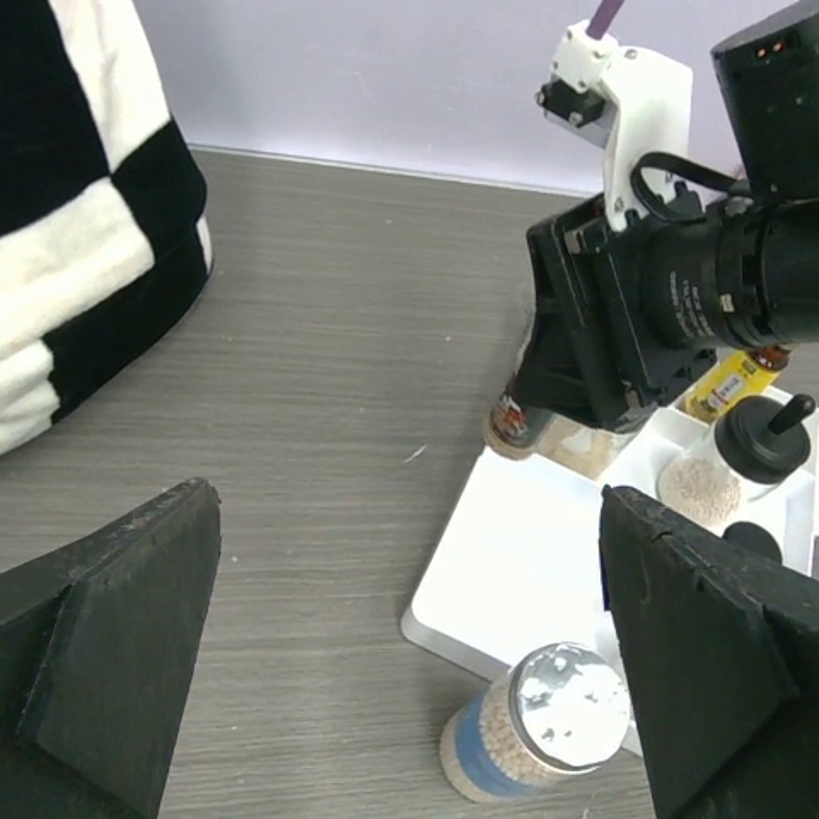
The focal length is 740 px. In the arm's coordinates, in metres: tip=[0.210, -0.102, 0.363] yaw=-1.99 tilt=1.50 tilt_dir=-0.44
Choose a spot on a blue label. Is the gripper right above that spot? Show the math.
Blue label: at (482, 772)
Going straight down, the gripper lands at: (267, 787)
Error right in the picture: about 0.111 m
Error up in the picture: about 0.002 m
Picture right, in the arm's axes = (cos(yaw), sin(yaw)) = (cos(-1.99), sin(-1.99)) = (-0.407, -0.913)
Picture up, in the arm's axes = (-sin(yaw), cos(yaw)) = (0.913, -0.407)
Move = error right * picture right + error up * picture up = 0.111 * (-0.407, -0.913) + 0.002 * (0.913, -0.407) = (-0.043, -0.102) m
New position = tip + move = (0.210, -0.102) + (-0.043, -0.102) = (0.167, -0.204) m
Length of the move = sqrt((-0.043)^2 + (-0.102)^2) = 0.111 m
Lined up (within 0.02 m)? 0.111 >= 0.02, so no
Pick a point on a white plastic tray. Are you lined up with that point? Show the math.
White plastic tray: at (507, 596)
Going straight down, the gripper lands at: (267, 787)
Error right in the picture: about 0.153 m
Error up in the picture: about 0.128 m
Picture right, in the arm's axes = (cos(yaw), sin(yaw)) = (cos(-1.99), sin(-1.99)) = (-0.407, -0.913)
Picture up, in the arm's axes = (-sin(yaw), cos(yaw)) = (0.913, -0.407)
Move = error right * picture right + error up * picture up = 0.153 * (-0.407, -0.913) + 0.128 * (0.913, -0.407) = (0.055, -0.192) m
New position = tip + move = (0.210, -0.102) + (0.055, -0.192) = (0.265, -0.294) m
Length of the move = sqrt(0.055^2 + (-0.192)^2) = 0.200 m
Lined up (within 0.02 m)? 0.200 >= 0.02, so no
